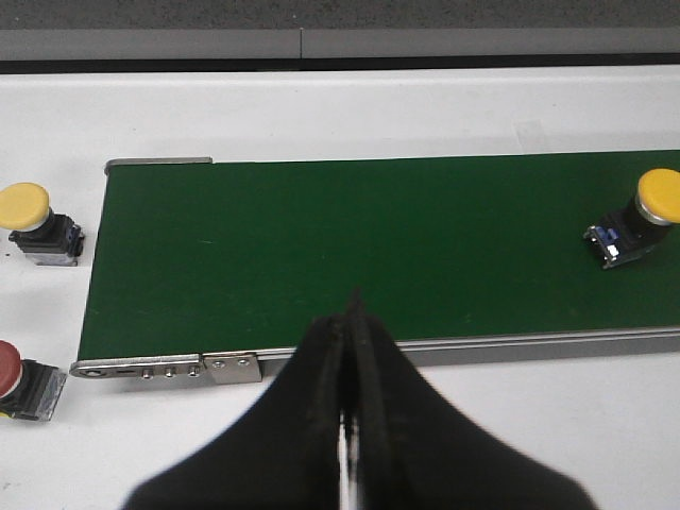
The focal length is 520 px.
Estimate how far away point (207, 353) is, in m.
0.33
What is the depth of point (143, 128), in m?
0.50
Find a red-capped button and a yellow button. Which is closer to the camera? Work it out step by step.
Red-capped button: at (11, 358), depth ≈ 31.7 cm
Yellow button: at (24, 201), depth ≈ 36.7 cm
Compare the depths: 31.7 < 36.7
Closer to the camera: red-capped button
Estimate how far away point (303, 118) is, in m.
0.52
